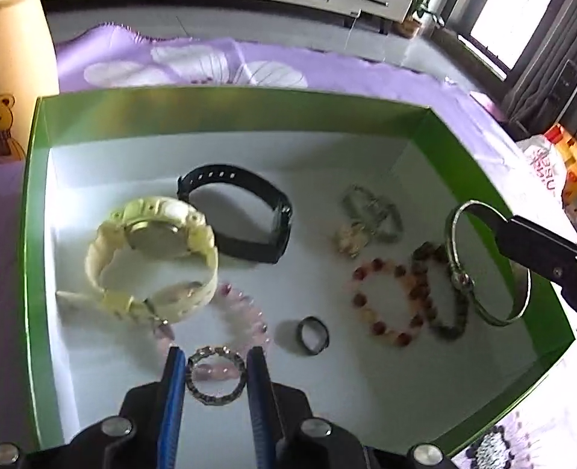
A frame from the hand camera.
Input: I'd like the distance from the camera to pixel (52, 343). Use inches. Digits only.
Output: 4.7
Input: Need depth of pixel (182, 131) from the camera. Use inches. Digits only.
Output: 8.1
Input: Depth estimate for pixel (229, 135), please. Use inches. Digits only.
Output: 8.7
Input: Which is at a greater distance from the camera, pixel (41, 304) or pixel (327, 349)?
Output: pixel (327, 349)
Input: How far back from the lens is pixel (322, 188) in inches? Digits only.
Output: 10.7
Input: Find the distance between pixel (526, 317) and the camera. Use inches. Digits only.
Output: 8.4
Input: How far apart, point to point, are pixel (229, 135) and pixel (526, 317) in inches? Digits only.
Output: 9.2
